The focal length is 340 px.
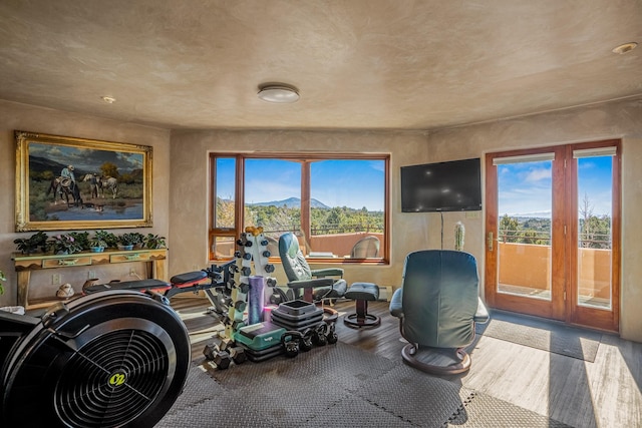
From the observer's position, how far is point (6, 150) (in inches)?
149

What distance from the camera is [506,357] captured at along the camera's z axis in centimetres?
305

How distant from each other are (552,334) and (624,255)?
1.10m

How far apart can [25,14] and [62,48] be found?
17.0 inches

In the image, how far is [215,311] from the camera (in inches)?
145

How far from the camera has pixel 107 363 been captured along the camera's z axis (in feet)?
3.17

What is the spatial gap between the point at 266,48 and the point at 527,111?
319cm

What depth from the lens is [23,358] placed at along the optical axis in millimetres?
812

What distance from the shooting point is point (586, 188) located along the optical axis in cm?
386

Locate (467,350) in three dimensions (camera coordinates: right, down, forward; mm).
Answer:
(1378, 1280, 3197)

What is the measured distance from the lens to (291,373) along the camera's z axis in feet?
8.91

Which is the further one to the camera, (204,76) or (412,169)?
(412,169)

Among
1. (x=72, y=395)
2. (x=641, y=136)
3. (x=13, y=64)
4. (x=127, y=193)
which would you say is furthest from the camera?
(x=127, y=193)

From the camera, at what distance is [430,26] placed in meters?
2.14

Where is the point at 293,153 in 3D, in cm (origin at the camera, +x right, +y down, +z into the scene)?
(-41, -90, 510)

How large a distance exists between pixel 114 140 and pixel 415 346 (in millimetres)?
4429

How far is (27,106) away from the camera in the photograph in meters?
3.86

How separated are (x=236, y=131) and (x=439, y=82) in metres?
3.00

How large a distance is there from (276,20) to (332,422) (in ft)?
8.19

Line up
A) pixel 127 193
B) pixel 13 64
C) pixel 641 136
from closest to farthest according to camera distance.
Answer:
pixel 13 64
pixel 641 136
pixel 127 193

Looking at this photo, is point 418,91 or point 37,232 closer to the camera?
point 418,91

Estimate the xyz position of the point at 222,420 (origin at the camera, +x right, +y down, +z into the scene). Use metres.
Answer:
(-0.61, 1.28, 2.12)

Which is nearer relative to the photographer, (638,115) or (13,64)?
(13,64)
